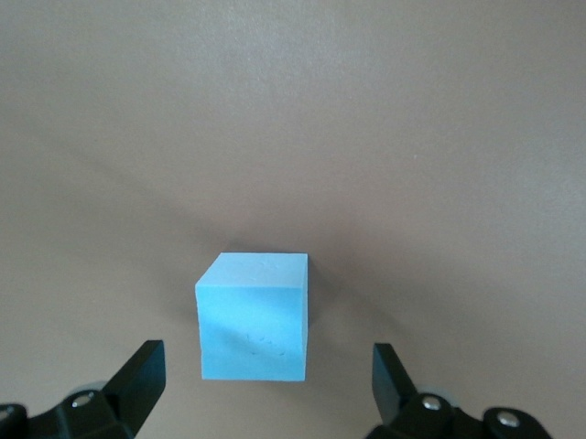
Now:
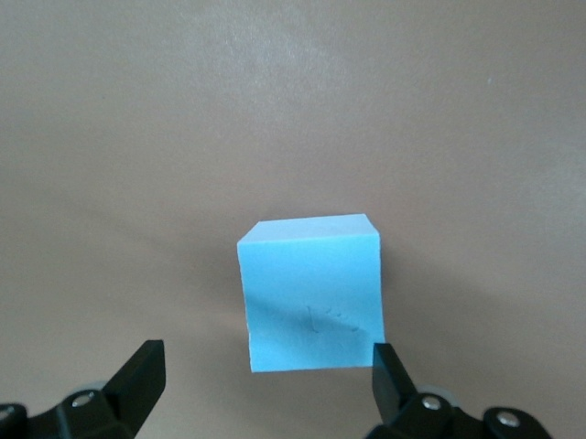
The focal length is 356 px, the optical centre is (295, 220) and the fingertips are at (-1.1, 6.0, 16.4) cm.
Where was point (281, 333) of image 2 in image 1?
[226, 352]
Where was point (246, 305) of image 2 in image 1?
[200, 331]
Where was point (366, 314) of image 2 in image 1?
[290, 343]
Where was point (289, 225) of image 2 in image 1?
[242, 263]
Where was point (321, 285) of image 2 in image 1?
[258, 320]
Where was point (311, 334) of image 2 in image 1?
[249, 355]
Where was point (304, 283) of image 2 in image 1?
[244, 318]
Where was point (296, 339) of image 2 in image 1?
[237, 358]
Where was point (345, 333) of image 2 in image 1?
[274, 356]
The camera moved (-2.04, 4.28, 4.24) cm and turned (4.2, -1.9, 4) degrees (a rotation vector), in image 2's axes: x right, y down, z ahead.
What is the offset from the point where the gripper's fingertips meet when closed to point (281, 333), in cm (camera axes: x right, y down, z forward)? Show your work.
In image 1: (226, 352)
Lens distortion: small
Corrected for the turn = (226, 352) rotated by (-4.2, 1.9, -4) degrees = (247, 386)
Disparity in y = 386 - 333 = 53 px
Pixels from centre = 386 - 220 = 166 px
Depth = (focal length * move down - pixels from centre * move ahead) / disparity = (356 * 4.28 - 166 * 4.24) / 53 = (1523.68 - 703.84) / 53 = 819.84 / 53 = 15.5 cm
Right of the camera = (x - centre x) * depth / focal length = (281 - 295) * 15.5 / 356 = -0.6 cm
Down from the camera = (y - centre y) * depth / focal length = (333 - 220) * 15.5 / 356 = 4.9 cm
Offset = (right, down, depth) - fingertips = (-0.6, 4.9, 15.5) - (-1.1, 6.0, 16.4) = (0.5, -1.1, -0.9) cm
Between the fingers? maybe
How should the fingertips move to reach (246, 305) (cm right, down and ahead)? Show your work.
In image 1: (200, 331)
Lens distortion: small
Corrected for the turn = (200, 331) rotated by (-4.2, 1.9, -4) degrees = (219, 365)
Disparity in y = 365 - 305 = 60 px
Pixels from centre = 365 - 220 = 145 px
Depth = (focal length * move down - pixels from centre * move ahead) / disparity = (356 * 4.28 - 145 * 4.24) / 60 = (1523.68 - 614.8) / 60 = 908.88 / 60 = 15.1 cm
Right of the camera = (x - centre x) * depth / focal length = (246 - 295) * 15.1 / 356 = -2.1 cm
Down from the camera = (y - centre y) * depth / focal length = (305 - 220) * 15.1 / 356 = 3.6 cm
Offset = (right, down, depth) - fingertips = (-2.1, 3.6, 15.1) - (-1.1, 6.0, 16.4) = (-1.0, -2.4, -1.3) cm
Between the fingers? no
